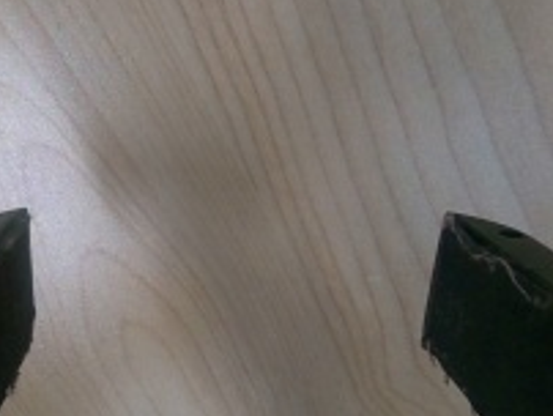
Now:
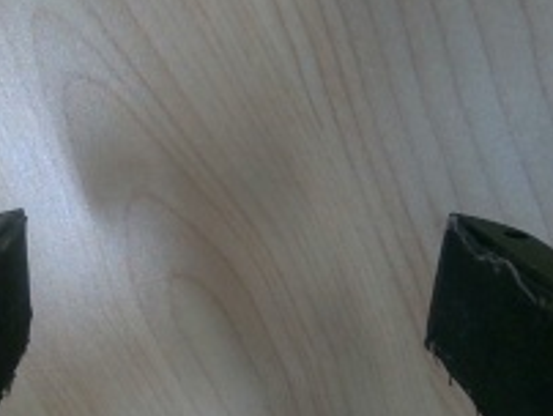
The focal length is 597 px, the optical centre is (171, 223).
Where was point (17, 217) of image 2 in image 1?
on the gripper
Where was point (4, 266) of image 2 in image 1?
on the gripper
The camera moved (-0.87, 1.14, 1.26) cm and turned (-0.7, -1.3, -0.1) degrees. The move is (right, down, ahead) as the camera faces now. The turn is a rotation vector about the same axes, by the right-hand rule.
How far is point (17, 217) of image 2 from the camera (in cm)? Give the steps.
Match in image 1: it moves with the camera, so can't triangulate
Depth by eye ~ 10.0 cm
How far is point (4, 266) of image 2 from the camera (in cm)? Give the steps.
Match in image 1: it moves with the camera, so can't triangulate
Depth by eye ~ 8.9 cm
